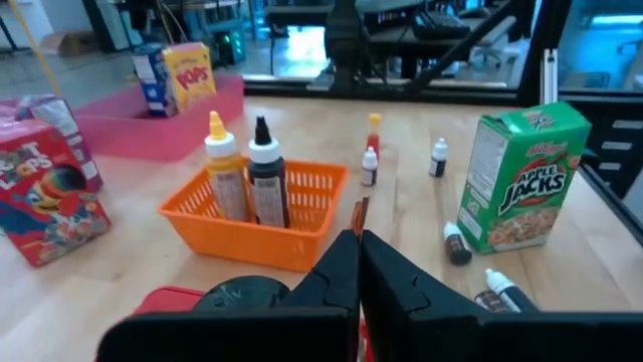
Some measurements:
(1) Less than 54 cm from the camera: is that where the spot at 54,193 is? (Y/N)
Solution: Y
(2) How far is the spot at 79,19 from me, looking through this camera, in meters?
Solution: 4.980
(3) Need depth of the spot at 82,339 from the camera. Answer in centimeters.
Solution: 24.2
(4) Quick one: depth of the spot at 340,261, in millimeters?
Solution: 80
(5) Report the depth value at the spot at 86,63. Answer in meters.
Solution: 4.901
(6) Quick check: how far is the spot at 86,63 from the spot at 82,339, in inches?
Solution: 240.4
